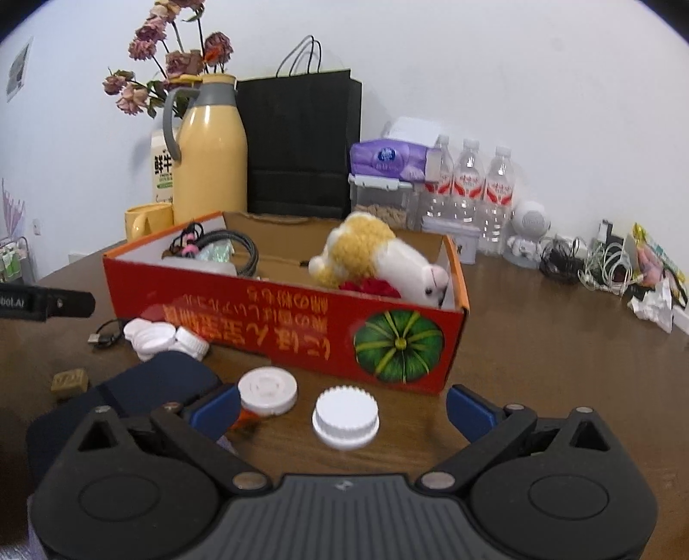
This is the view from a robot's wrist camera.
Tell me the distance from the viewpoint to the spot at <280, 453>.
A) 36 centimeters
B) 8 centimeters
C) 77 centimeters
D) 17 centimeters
D

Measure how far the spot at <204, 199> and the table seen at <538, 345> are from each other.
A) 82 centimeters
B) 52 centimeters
B

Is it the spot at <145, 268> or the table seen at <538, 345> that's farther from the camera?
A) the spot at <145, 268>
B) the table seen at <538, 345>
B

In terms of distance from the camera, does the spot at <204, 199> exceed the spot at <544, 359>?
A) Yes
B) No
A

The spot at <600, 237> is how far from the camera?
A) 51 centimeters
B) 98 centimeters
A

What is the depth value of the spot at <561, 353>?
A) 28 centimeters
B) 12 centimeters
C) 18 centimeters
A

